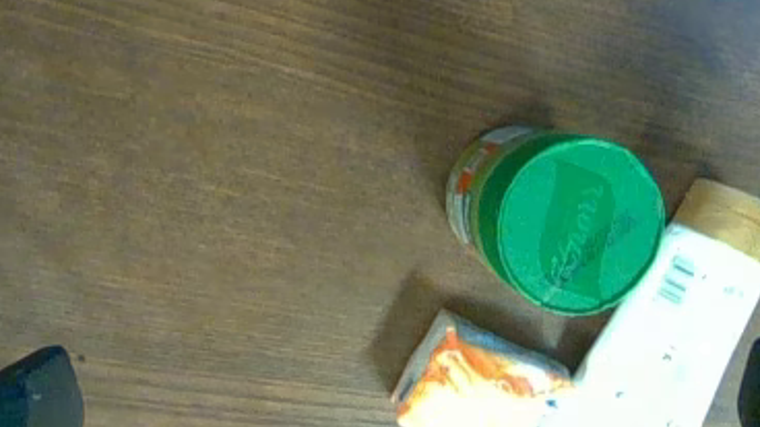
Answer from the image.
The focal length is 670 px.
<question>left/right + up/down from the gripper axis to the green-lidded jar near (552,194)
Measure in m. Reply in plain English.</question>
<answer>The in-plane displacement from the gripper axis to the green-lidded jar near (552,194) amounts to 0.050 metres right and 0.051 metres down.</answer>
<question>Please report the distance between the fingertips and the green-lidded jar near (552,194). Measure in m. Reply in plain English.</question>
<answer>Right now, the green-lidded jar near (552,194) is 0.155 metres from the gripper tips.</answer>
